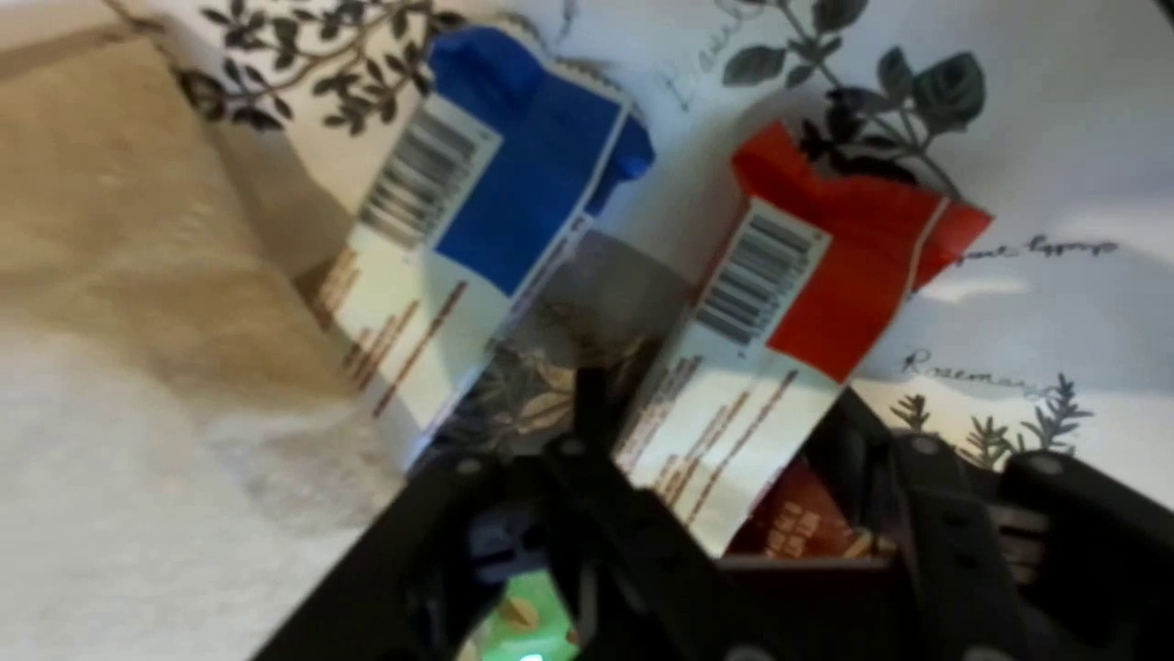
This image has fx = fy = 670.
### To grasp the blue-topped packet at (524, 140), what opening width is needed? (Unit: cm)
3.7 cm

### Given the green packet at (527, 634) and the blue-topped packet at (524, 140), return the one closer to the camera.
The blue-topped packet

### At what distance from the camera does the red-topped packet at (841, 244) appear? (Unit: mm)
125 mm

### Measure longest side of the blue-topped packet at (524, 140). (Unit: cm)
6.9 cm

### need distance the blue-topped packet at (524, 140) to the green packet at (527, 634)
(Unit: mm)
136 mm

